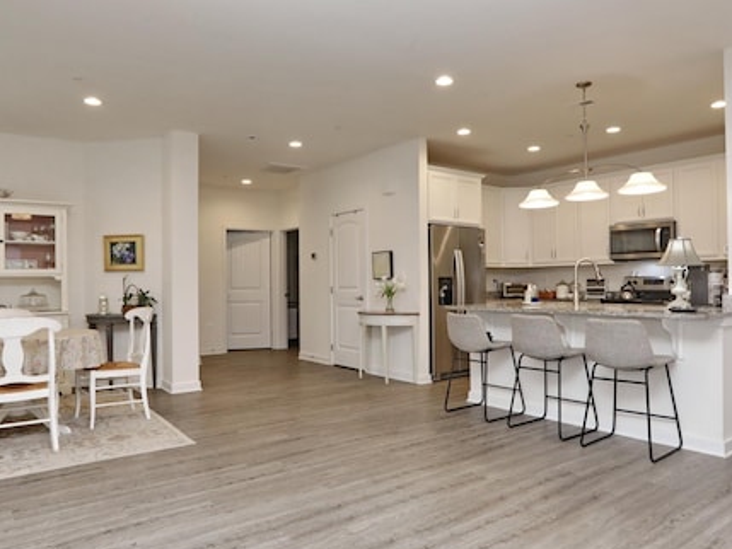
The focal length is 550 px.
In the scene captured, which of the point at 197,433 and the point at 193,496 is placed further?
the point at 197,433

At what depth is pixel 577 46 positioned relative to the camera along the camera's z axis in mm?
3830

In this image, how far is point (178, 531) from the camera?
2.53 m

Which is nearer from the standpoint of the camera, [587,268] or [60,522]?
[60,522]

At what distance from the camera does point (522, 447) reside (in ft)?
12.3

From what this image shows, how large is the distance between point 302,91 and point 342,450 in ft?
9.67

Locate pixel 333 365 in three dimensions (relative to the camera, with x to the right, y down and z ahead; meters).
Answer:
(-0.44, 1.25, 7.50)

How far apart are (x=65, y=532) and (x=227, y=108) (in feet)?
12.3

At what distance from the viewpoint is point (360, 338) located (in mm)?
6804

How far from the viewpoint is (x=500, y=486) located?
3027 mm

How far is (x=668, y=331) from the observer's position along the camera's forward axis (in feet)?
12.5

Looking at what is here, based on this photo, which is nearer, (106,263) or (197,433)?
(197,433)

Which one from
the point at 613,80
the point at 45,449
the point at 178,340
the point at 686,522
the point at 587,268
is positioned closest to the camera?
the point at 686,522

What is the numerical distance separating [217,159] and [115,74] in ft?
9.57

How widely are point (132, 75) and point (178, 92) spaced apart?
452 millimetres

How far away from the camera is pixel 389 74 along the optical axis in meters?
4.32

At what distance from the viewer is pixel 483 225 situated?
7.48 meters

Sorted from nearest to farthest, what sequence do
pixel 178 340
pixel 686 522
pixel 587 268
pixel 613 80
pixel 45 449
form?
pixel 686 522 < pixel 45 449 < pixel 613 80 < pixel 178 340 < pixel 587 268

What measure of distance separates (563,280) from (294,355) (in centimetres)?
426

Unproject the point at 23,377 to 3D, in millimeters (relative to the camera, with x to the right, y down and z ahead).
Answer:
(-2278, 687, 3657)

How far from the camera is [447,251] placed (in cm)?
646

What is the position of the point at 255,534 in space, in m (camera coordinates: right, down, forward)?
(-0.50, 1.18, 2.48)

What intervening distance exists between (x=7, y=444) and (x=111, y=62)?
9.36 ft
